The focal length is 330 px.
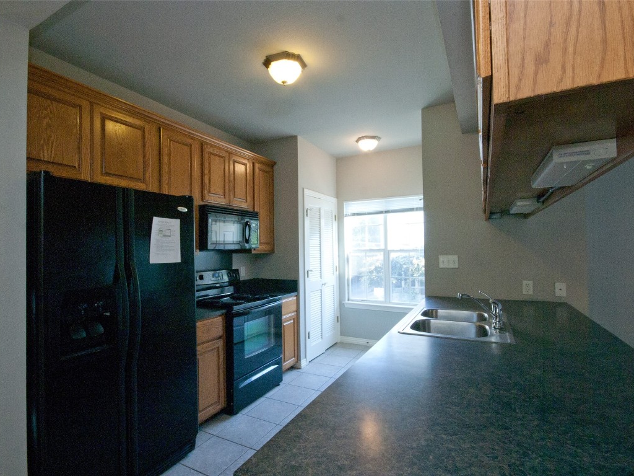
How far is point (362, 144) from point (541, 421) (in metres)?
3.27

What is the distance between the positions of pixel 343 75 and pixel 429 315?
177cm

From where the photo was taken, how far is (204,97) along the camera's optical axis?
269cm

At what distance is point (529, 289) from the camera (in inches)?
101

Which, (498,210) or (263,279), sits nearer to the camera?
(498,210)

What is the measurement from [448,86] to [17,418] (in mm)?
3246

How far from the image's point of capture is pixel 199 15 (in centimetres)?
172

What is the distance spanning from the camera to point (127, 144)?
87.0 inches

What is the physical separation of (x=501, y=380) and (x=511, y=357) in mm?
279

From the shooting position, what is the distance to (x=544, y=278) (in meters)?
2.54

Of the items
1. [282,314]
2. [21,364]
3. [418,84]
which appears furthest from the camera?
[282,314]

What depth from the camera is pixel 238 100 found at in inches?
109

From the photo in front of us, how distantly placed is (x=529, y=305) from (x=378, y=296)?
89.3 inches

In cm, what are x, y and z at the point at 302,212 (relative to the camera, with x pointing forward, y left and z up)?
(375, 17, 28)

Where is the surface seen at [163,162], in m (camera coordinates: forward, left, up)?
(2.45, 1.15, 0.57)

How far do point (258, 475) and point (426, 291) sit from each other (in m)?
2.49

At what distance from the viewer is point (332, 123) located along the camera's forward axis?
3.37 m

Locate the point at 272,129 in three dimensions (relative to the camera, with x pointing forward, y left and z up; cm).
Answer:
(349, 47, 114)

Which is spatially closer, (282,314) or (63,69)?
(63,69)

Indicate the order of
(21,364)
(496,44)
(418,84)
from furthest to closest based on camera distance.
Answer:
(418,84)
(21,364)
(496,44)

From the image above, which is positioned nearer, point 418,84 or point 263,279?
point 418,84

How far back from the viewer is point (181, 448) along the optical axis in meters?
2.09

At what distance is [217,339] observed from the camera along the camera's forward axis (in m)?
2.56
